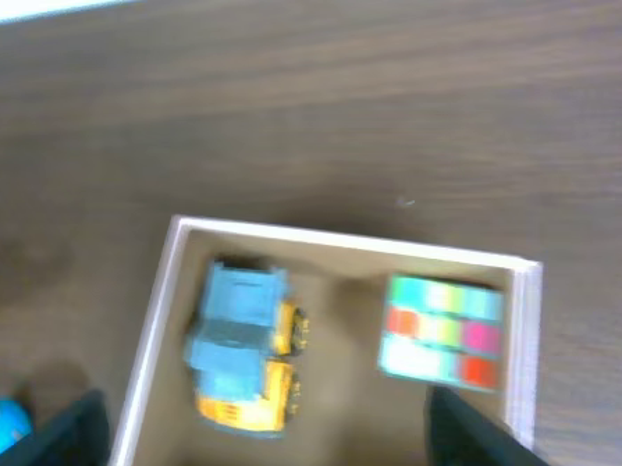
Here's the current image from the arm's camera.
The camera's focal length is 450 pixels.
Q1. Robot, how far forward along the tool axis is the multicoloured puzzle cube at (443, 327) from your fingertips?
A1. 5.7 in

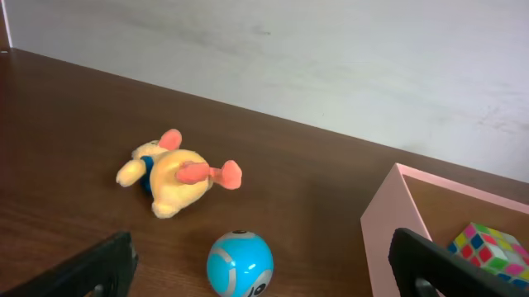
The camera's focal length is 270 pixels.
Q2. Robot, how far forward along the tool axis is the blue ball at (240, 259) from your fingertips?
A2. 3.3 in

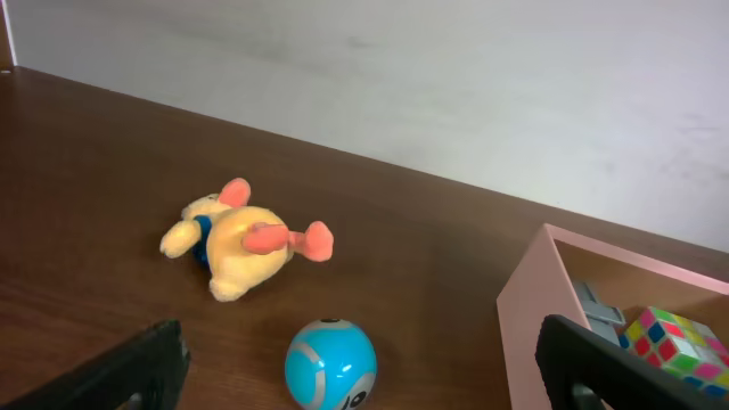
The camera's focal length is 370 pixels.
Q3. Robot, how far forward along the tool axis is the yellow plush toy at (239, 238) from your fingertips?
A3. 6.6 in

